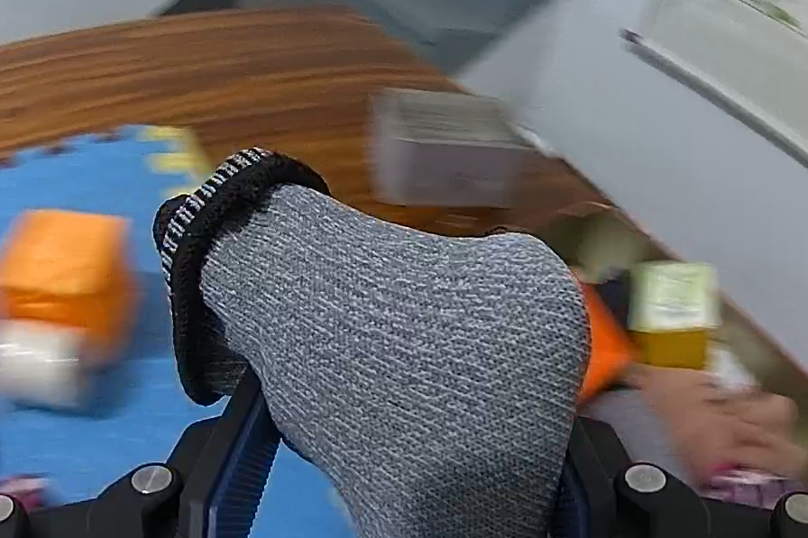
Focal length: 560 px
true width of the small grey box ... 12.6cm
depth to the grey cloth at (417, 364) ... 8.1cm
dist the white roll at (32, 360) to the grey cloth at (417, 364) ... 20.0cm
